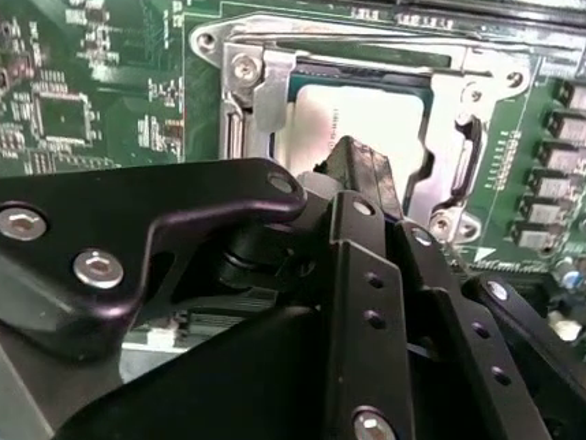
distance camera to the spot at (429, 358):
94 millimetres.
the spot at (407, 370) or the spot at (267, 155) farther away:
The spot at (267, 155).
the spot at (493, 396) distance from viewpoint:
80 millimetres.
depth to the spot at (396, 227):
129 millimetres.
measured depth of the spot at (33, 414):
68 millimetres.
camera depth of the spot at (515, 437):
74 millimetres.
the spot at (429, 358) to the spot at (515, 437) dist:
22 millimetres.
